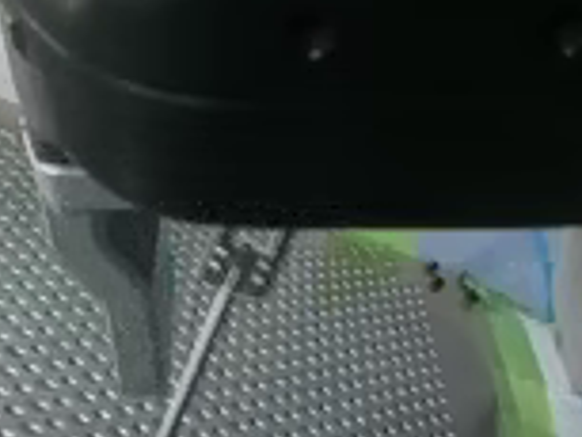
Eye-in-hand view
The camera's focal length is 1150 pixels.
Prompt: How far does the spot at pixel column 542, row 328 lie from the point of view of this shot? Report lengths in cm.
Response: 88.9

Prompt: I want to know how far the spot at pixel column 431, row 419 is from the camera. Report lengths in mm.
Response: 682

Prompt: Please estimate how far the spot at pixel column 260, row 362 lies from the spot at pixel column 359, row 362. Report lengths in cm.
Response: 7.8

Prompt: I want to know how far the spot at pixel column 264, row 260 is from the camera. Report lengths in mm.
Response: 488

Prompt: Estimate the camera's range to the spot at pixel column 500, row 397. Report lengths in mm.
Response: 748

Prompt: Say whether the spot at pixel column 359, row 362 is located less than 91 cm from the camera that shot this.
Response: Yes

